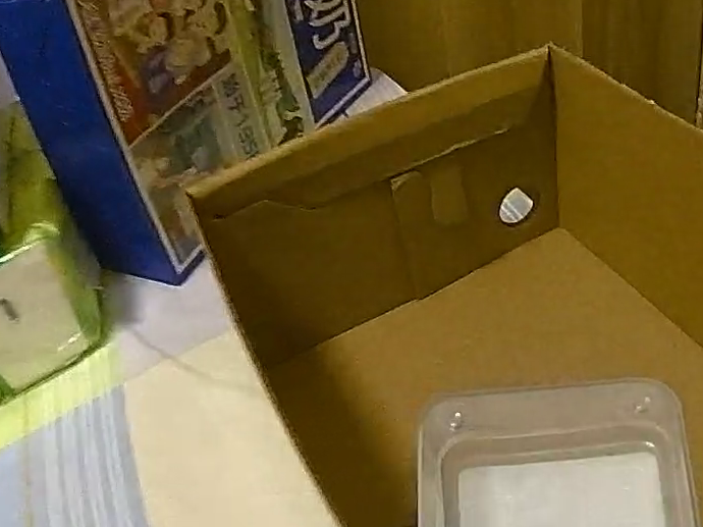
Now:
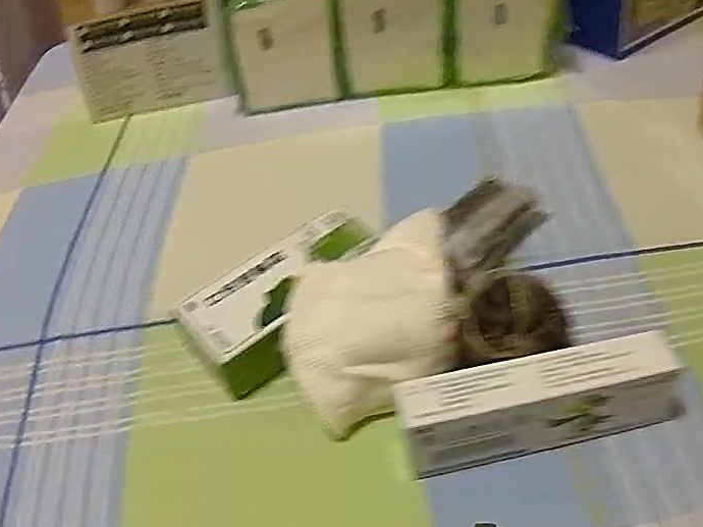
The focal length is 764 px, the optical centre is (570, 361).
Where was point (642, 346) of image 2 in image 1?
out of view
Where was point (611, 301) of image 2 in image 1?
out of view
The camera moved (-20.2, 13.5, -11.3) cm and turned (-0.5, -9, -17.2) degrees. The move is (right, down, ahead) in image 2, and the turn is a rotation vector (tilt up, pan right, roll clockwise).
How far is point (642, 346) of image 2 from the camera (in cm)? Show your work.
In image 1: out of view, so can't triangulate
Depth ≈ 34.8 cm
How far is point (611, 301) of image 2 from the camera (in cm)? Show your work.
In image 1: out of view, so can't triangulate
Depth ≈ 42.3 cm
